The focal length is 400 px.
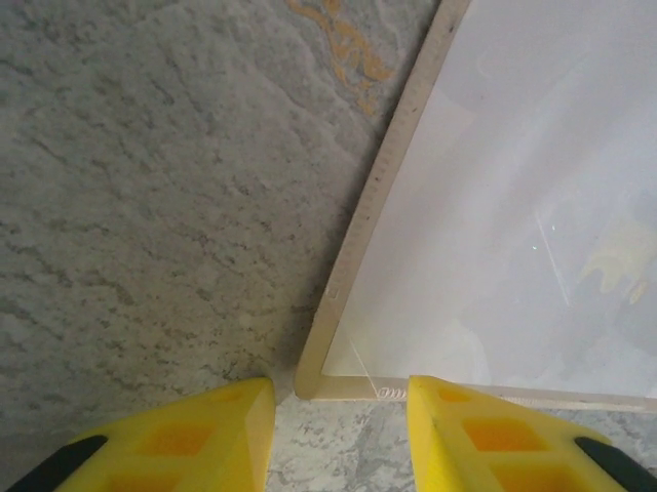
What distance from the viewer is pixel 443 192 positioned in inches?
3.60

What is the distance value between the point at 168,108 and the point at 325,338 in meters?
0.057

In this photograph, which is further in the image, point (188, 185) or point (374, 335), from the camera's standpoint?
point (374, 335)

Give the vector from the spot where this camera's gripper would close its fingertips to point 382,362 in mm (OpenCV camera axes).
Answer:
(11, -5, 11)

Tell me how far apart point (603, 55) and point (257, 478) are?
12.4cm

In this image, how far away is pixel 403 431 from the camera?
0.388 feet

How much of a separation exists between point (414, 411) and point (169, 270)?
0.056m

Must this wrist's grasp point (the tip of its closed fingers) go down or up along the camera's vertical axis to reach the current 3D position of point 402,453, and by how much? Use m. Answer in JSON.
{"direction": "down", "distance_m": 0.028}

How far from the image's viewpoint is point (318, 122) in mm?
73

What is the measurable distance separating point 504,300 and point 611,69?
66 millimetres

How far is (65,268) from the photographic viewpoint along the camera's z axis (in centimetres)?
6.4

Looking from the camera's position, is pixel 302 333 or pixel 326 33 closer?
pixel 326 33

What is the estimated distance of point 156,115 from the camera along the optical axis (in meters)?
0.062

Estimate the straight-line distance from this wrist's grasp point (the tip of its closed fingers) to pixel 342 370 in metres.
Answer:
0.007

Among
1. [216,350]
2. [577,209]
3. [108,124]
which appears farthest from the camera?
[577,209]

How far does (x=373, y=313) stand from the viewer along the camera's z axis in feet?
0.314

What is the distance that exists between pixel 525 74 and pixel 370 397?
87 mm

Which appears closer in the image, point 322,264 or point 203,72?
point 203,72

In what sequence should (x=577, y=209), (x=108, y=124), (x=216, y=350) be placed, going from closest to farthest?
1. (x=108, y=124)
2. (x=216, y=350)
3. (x=577, y=209)

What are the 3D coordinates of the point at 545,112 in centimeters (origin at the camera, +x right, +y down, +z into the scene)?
(5.1, -3.2, 9.6)

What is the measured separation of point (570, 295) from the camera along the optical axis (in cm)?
13.0

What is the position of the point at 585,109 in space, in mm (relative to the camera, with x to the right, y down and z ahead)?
(64, -35, 101)

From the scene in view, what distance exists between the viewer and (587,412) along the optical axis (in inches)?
6.72

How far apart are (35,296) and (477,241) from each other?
0.306 ft

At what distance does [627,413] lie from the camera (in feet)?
0.626

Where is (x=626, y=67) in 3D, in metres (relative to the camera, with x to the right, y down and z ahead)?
(0.075, -0.046, 0.102)

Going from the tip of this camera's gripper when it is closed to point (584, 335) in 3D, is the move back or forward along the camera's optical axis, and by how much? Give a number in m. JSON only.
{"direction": "forward", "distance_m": 0.051}
